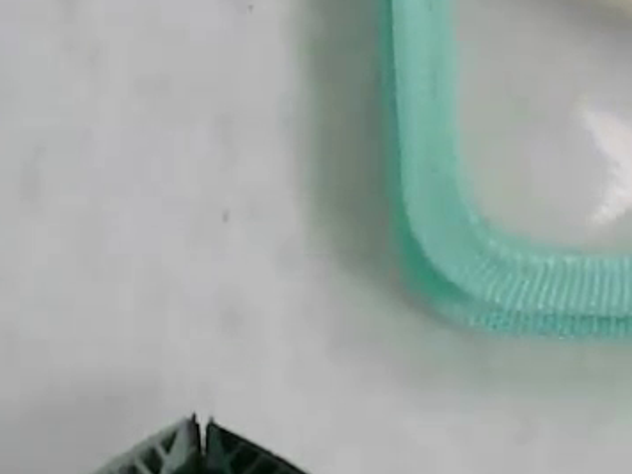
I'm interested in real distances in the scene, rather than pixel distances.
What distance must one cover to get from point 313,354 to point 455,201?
5.0cm

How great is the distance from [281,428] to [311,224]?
50 mm

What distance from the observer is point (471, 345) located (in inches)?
7.83

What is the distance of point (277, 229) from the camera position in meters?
0.196

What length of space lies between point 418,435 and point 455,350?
2.3 centimetres

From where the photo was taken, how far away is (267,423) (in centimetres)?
18.7

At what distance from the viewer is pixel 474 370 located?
0.198 m

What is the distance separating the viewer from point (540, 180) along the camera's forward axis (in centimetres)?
21.4

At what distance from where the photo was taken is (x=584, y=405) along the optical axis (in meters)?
0.199

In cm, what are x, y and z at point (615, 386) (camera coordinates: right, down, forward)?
(7.2, 3.6, 20.1)

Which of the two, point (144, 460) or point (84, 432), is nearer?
point (144, 460)

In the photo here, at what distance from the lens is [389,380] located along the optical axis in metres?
0.194

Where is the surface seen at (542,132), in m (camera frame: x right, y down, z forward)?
(0.059, -0.027, 0.217)

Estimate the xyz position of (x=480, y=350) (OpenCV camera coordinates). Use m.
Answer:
(0.040, 0.028, 0.199)

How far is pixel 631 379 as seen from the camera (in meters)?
0.202

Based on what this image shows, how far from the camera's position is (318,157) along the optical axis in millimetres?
201

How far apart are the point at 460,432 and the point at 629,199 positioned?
7.5 cm

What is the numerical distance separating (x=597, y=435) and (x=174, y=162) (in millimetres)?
122

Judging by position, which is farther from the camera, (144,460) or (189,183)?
(189,183)

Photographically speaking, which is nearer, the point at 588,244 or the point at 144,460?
the point at 144,460

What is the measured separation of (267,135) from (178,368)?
61 millimetres
